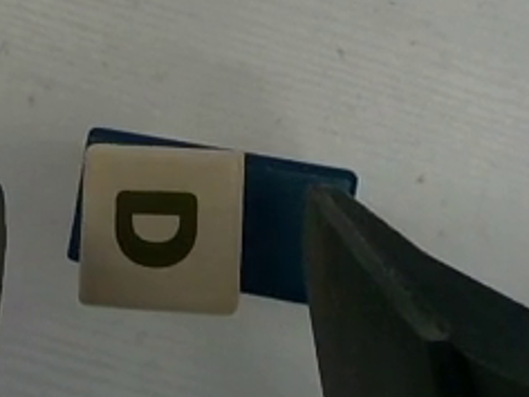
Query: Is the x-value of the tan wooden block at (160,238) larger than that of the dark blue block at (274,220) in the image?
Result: no
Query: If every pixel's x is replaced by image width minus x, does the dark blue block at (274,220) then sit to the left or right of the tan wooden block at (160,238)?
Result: left
